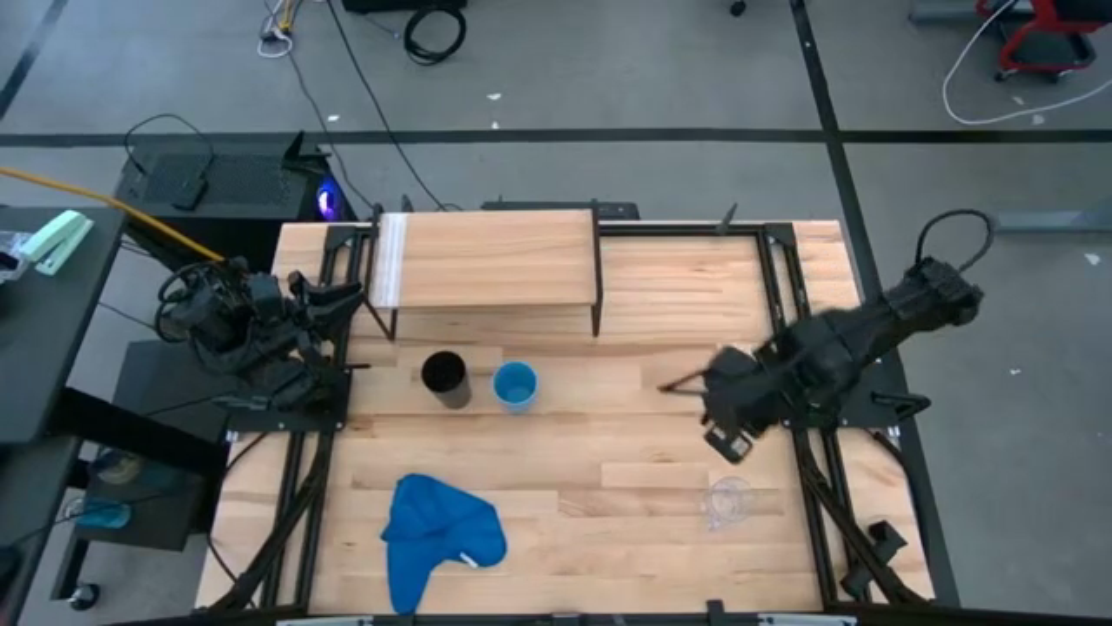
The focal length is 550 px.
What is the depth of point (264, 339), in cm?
73.4
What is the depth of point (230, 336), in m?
0.727
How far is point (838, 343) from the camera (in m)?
0.574
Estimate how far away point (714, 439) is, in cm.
70.5
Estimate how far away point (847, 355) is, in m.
0.568
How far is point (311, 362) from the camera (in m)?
0.703
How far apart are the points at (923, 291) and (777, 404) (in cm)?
20.7
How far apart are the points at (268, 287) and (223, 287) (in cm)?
21.6
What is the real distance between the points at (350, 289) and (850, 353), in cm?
63.8
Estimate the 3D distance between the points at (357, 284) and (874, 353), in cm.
75.6
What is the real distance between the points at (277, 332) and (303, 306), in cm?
5.4
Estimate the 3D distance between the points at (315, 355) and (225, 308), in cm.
13.8
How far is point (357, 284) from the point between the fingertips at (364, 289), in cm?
1.4
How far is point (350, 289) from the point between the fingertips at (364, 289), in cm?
2.2
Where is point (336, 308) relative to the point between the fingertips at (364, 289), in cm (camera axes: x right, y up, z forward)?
-2.7, -2.7, -3.0
